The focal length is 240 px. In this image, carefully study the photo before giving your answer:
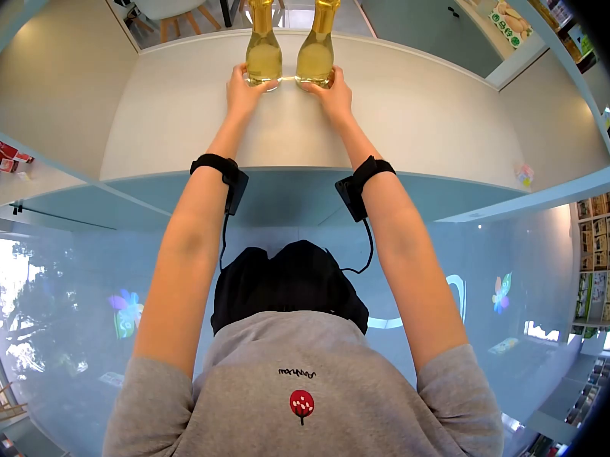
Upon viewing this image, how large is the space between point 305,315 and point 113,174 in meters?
0.464

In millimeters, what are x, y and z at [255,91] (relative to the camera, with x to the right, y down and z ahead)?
(-78, -230, 340)

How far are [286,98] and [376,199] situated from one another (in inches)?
11.21

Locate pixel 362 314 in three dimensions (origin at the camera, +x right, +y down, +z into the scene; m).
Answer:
(0.113, 0.163, 0.419)

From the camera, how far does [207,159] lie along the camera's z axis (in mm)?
275

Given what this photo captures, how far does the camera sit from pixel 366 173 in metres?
0.293

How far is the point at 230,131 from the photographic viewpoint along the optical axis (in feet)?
0.989

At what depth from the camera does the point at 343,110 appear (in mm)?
347

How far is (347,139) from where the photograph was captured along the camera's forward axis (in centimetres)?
33.6

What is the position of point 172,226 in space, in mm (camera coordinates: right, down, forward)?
(-140, -2, 220)

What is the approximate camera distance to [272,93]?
0.410 metres

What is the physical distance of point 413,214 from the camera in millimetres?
252

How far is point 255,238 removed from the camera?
118.0 cm

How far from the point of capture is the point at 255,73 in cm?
34.8

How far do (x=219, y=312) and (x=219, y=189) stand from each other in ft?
0.834
